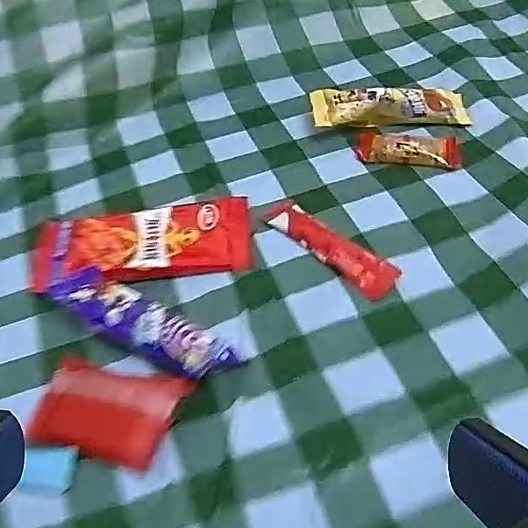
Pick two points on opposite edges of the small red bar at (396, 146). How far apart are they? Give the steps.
Physical size ≈ 7.8 cm
Edge pixels: (351, 143), (462, 152)
Size in the image = √((462 - 351)² + (152 - 143)²) = 111 px
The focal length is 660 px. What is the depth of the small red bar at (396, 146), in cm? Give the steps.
Depth = focal length × physical size / size in the image = 660 × 7.8 / 111 = 46.4 cm
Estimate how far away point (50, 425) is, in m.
0.32
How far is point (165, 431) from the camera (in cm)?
31.0
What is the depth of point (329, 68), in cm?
54.3
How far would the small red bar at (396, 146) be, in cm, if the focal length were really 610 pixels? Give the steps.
Depth = focal length × physical size / size in the image = 610 × 7.8 / 111 = 42.9 cm
